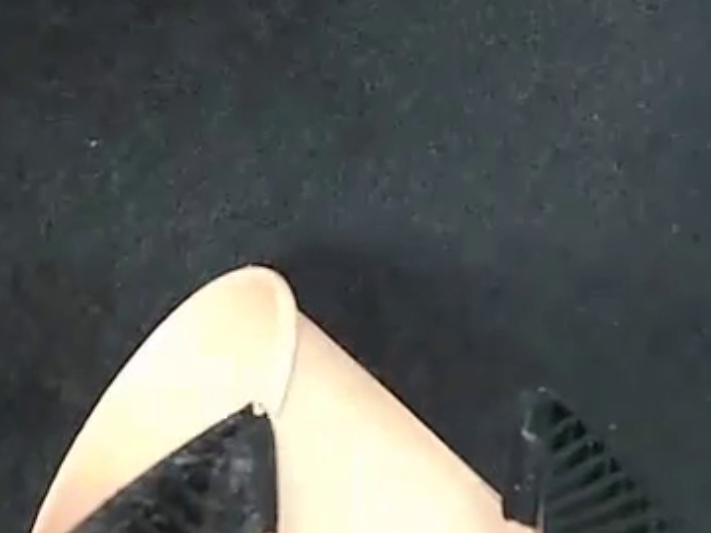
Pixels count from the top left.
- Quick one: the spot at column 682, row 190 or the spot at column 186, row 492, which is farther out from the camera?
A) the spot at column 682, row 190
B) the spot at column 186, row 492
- A
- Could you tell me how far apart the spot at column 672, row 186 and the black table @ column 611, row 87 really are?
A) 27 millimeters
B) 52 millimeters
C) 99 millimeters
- A
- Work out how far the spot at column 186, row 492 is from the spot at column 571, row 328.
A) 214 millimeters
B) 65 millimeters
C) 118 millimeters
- C
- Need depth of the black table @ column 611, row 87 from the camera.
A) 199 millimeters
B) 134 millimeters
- A
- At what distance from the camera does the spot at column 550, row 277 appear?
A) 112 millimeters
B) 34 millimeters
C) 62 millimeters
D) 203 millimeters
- D
